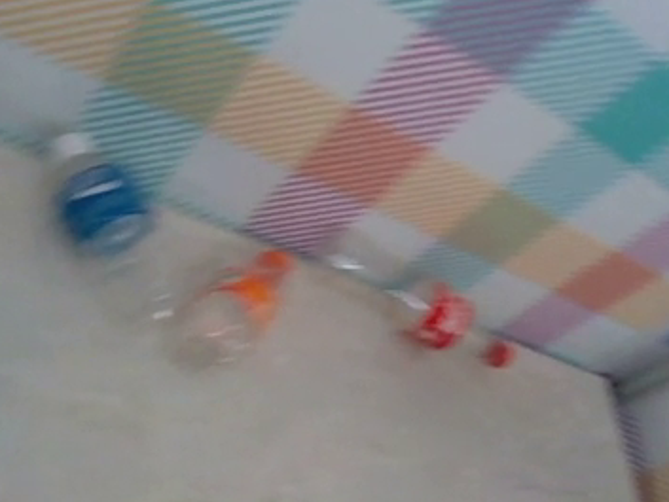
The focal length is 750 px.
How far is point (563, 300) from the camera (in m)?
0.867
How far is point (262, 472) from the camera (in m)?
0.592
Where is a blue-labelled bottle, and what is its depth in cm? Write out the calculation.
Position in the image: (107, 218)
Endpoints: (59, 135), (164, 315)
Span in pixels = √((164 − 59)² + (315 − 135)²) = 208 px
Real span ≈ 15.9 cm
Distance = focal length × real span / span in pixels = 750 × 15.9 / 208 = 57.3 cm
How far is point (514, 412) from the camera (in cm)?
83.9
